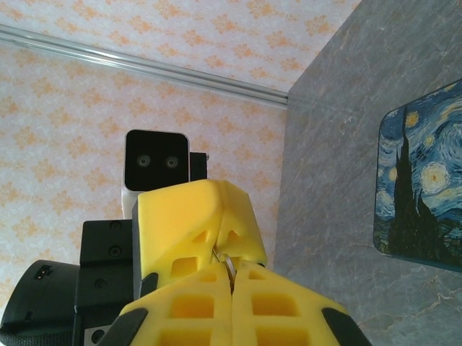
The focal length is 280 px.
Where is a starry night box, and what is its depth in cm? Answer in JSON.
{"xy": [417, 218], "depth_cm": 20.7}
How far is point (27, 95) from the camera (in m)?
0.723
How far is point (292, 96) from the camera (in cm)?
75.5
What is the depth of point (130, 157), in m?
0.177
